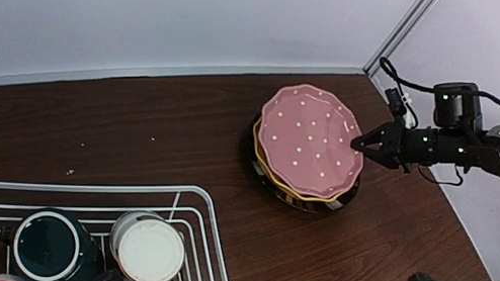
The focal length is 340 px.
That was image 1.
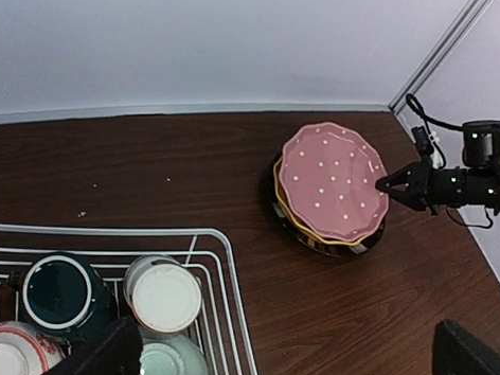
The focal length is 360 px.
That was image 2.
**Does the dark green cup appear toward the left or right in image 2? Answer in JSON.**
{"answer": "left"}

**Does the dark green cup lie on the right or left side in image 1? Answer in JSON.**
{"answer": "left"}

